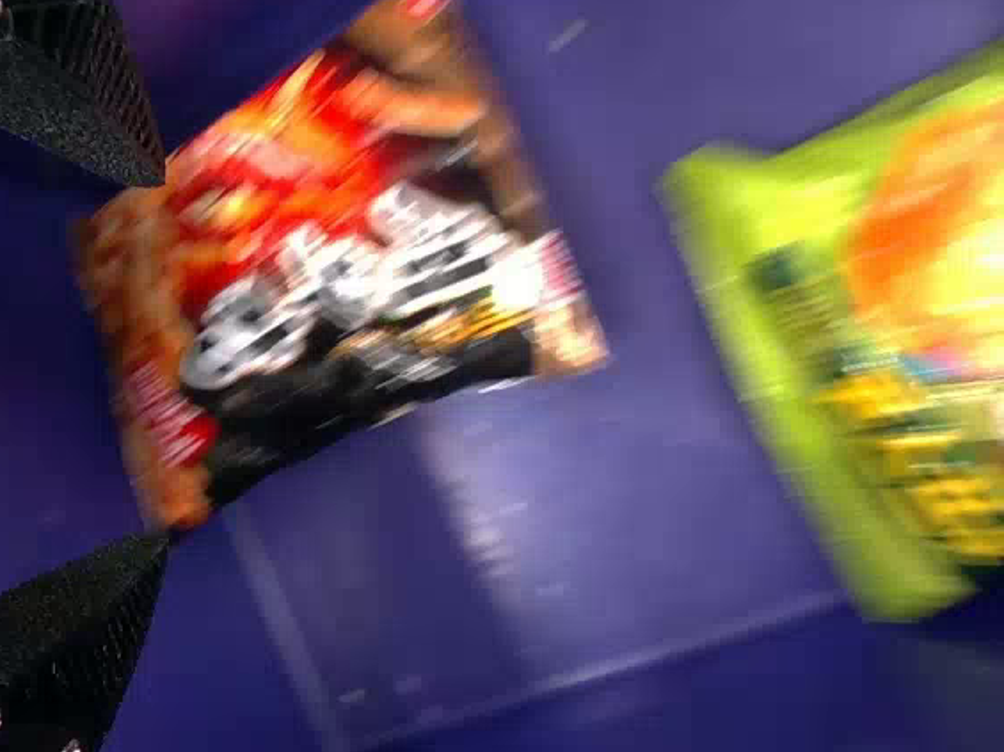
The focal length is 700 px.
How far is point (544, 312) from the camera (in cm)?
25.1
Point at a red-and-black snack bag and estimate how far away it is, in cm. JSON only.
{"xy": [349, 256], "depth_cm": 26.8}
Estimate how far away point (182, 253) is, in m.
0.30
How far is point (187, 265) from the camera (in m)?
0.30
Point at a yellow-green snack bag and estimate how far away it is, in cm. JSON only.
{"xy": [908, 344], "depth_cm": 21.9}
